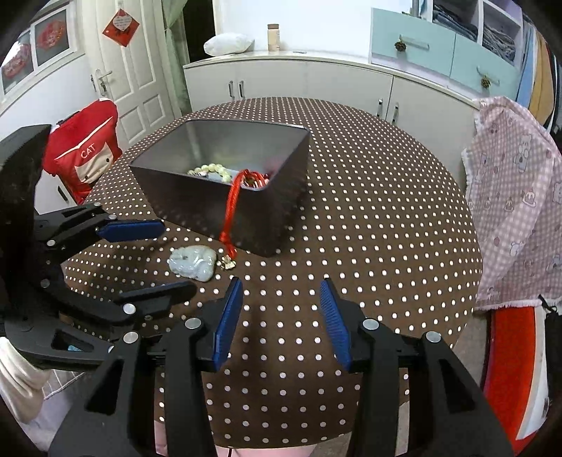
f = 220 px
Question: Is it more than 200cm from the camera to the point at (415, 111)?
Options: Yes | No
Answer: No

Question: Is it more than 20cm from the camera to the point at (115, 220)?
Options: No | Yes
Answer: No

Question: Is it more than 27cm from the camera to the point at (153, 321)?
Options: No | Yes
Answer: No

Question: Is it more than 10cm from the camera to the point at (139, 163)?
Options: Yes | No
Answer: Yes

Question: Is it more than 10cm from the camera to the point at (355, 112)?
Options: No | Yes
Answer: Yes

Question: Is it more than 27cm from the camera to the point at (313, 256)?
Options: No | Yes
Answer: No

Question: The point at (293, 101) — depth?
Options: 77.4cm | 40.6cm
Answer: 40.6cm

